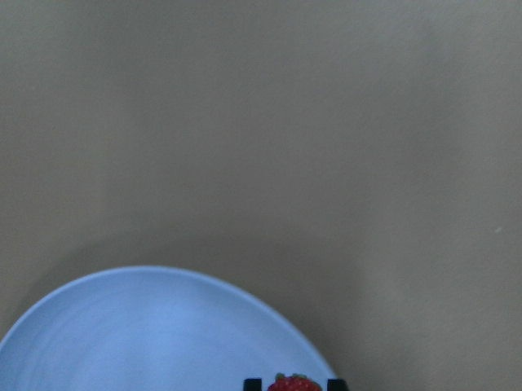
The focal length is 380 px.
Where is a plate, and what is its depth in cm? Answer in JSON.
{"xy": [156, 325], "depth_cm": 23.1}
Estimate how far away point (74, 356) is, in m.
0.239
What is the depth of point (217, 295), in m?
0.214
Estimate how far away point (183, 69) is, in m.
0.229
